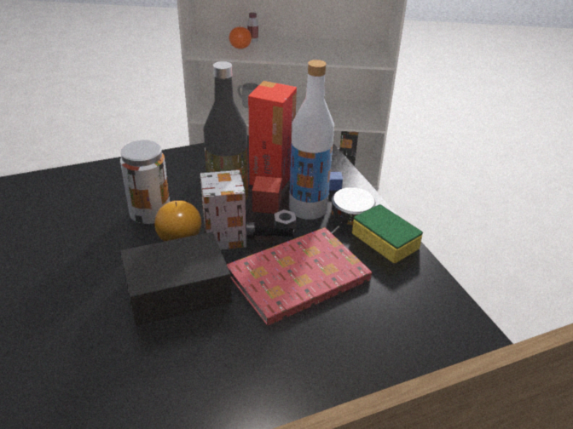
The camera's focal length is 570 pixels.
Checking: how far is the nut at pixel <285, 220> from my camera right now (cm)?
109.9
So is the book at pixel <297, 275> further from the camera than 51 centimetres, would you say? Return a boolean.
True
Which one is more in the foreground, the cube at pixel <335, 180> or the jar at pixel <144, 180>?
jar
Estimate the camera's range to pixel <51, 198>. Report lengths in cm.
113.8
